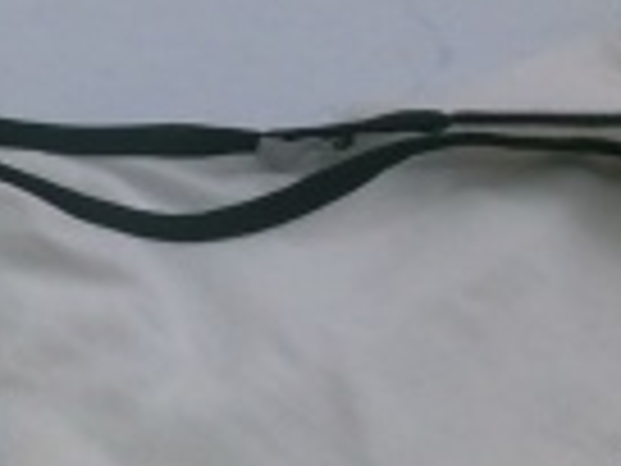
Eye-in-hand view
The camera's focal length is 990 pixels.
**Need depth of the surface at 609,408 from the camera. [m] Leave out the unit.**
0.250

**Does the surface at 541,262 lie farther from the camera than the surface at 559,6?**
No

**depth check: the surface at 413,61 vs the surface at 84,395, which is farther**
surface at 413,61

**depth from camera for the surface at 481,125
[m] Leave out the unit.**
0.318

